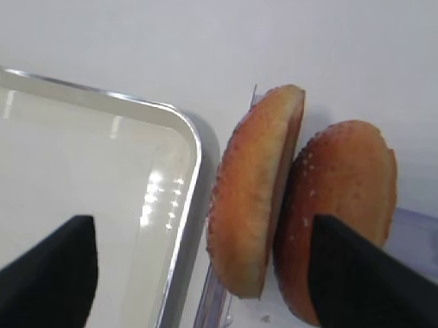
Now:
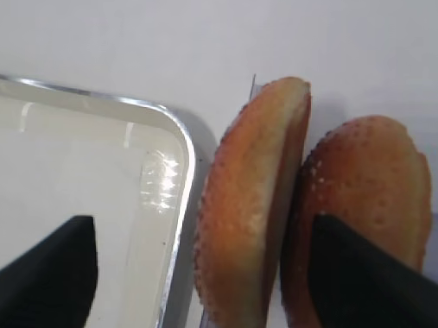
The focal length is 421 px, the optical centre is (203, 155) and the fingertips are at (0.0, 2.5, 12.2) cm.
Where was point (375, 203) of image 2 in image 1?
[353, 183]
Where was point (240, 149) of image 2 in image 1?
[252, 136]
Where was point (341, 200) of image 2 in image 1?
[327, 181]
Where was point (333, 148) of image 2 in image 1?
[322, 143]
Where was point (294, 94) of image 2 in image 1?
[293, 97]
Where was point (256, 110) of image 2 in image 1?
[264, 107]
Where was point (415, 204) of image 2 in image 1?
[385, 184]
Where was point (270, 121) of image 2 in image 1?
[276, 115]
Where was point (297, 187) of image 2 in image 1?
[291, 175]
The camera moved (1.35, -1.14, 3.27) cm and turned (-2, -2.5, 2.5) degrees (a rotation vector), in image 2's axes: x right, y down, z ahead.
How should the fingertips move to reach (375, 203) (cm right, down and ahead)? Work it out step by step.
In image 1: (353, 183)
Lens distortion: small
Without the rotation = (353, 183) rotated by (2, 2.5, -2.5) degrees = (375, 162)
Parallax in y = 162 - 203 = -41 px
Pixels from centre = 162 - 155 = 7 px
Depth = (focal length · move down - pixels from centre · move ahead) / parallax = (421 · (-1.14) - 7 · 3.27) / (-41) = (-479.94 - 22.89) / (-41) = -502.83 / (-41) = 12.3 cm
Right of the camera = (x - centre x) · depth / focal length = (375 - 203) · 12.3 / 421 = 5.0 cm
Down from the camera = (y - centre y) · depth / focal length = (203 - 155) · 12.3 / 421 = 1.4 cm
Offset = (right, down, depth) - fingertips = (5.0, 1.4, 12.3) - (0.0, 2.5, 12.2) = (5.0, -1.1, 0.1) cm
Between the fingers? no
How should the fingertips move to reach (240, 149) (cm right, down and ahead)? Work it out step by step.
In image 1: (252, 136)
Lens distortion: small
Without the rotation = (252, 136) rotated by (2, 2.5, -2.5) degrees = (270, 119)
Parallax in x = 270 - 240 = 30 px
Pixels from centre = 270 - 203 = 67 px
Depth = (focal length · move right - pixels from centre · move ahead) / parallax = (421 · 1.35 - 67 · 3.27) / 30 = (568.35 - 219.09) / 30 = 349.26 / 30 = 11.6 cm
Right of the camera = (x - centre x) · depth / focal length = (240 - 203) · 11.6 / 421 = 1.0 cm
Down from the camera = (y - centre y) · depth / focal length = (149 - 155) · 11.6 / 421 = -0.2 cm
Offset = (right, down, depth) - fingertips = (1.0, -0.2, 11.6) - (0.0, 2.5, 12.2) = (1.0, -2.7, -0.6) cm
Between the fingers? no
